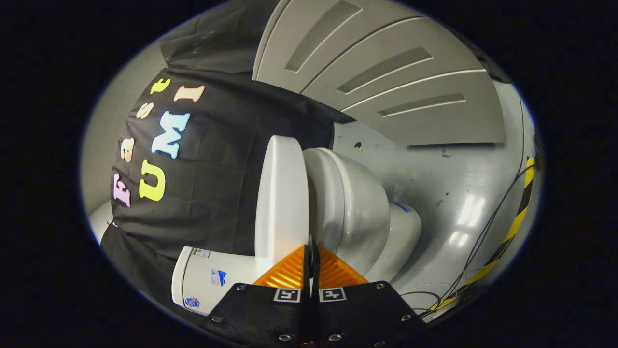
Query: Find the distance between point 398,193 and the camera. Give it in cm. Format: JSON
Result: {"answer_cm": 59.0}
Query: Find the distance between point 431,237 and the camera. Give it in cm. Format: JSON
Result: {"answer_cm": 38.7}
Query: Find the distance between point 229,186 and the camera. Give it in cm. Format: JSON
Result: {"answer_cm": 96.4}
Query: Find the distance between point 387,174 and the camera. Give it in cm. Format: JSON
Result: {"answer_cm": 67.1}
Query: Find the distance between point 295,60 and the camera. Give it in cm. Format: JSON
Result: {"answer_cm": 19.5}
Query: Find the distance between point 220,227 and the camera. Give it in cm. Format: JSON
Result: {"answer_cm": 94.1}
